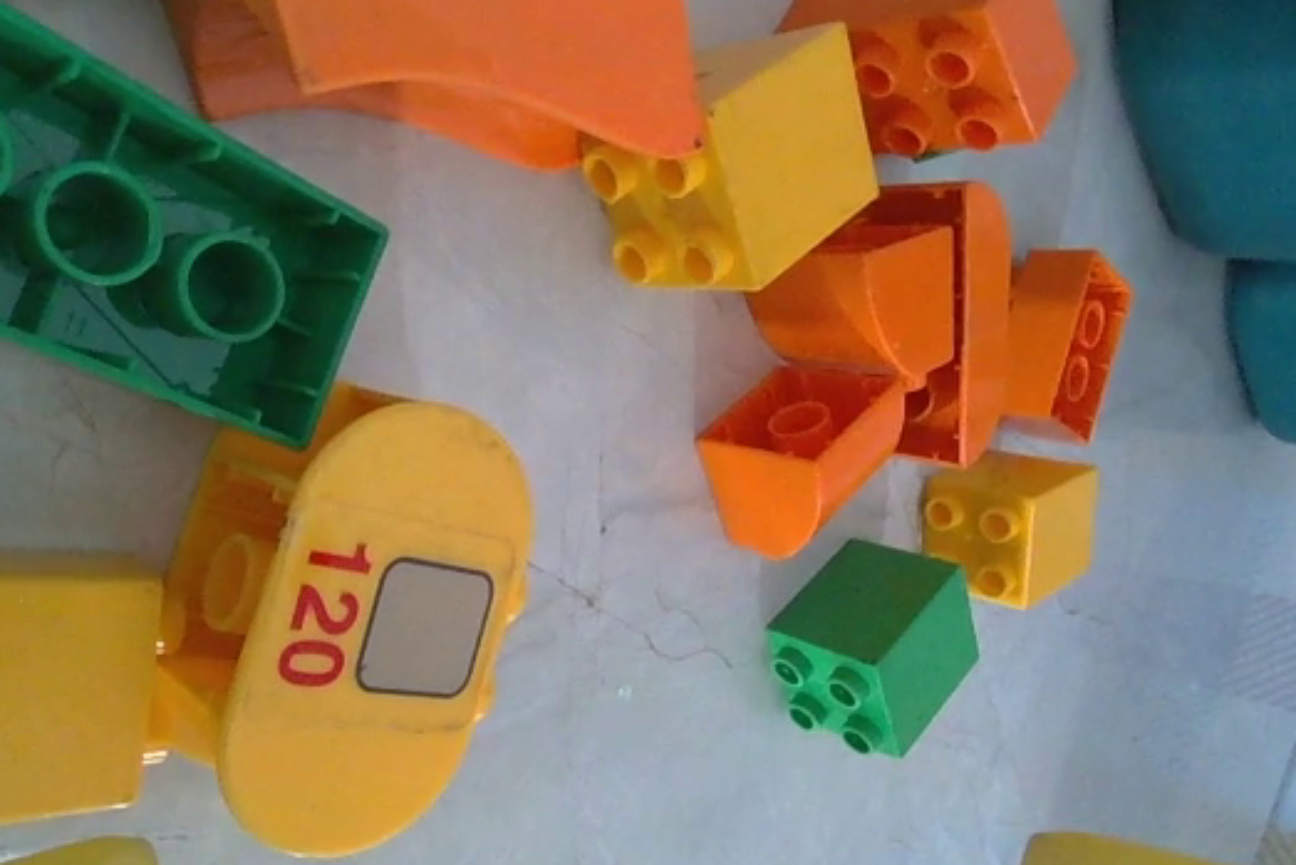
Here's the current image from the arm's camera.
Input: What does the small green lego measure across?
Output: approx. 4.4 cm
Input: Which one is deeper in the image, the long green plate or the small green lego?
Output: the small green lego
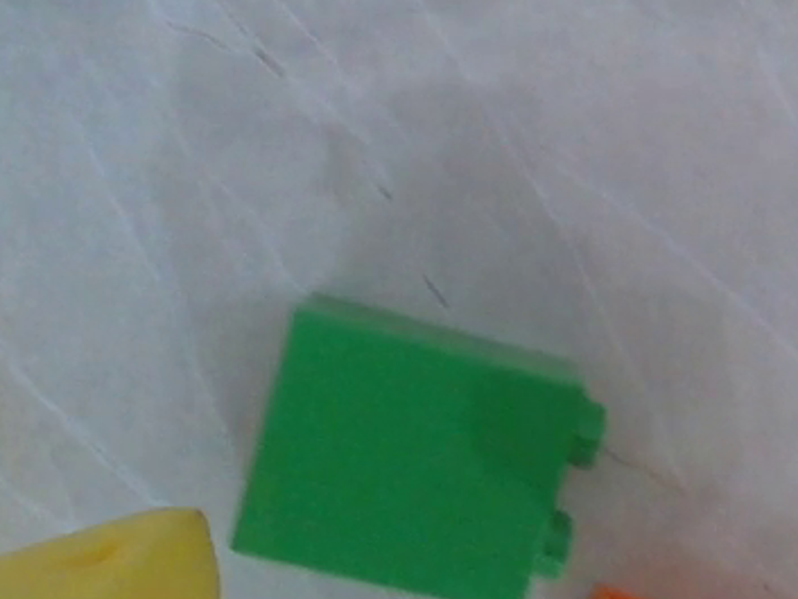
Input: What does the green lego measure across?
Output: approx. 3.8 cm
